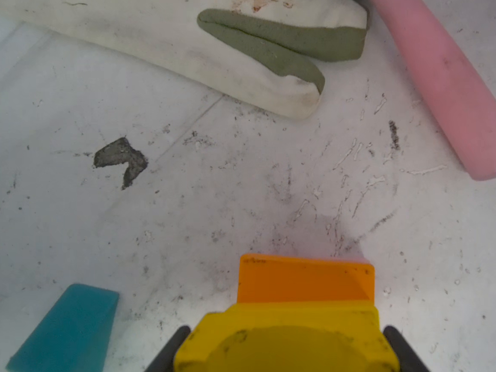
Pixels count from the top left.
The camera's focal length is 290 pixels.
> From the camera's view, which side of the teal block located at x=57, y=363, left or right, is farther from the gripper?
left
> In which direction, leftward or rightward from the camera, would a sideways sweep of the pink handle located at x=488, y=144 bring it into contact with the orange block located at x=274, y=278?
leftward
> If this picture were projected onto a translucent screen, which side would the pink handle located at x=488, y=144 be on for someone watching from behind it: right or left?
left
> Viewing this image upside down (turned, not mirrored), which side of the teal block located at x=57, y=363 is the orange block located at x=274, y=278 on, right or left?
left
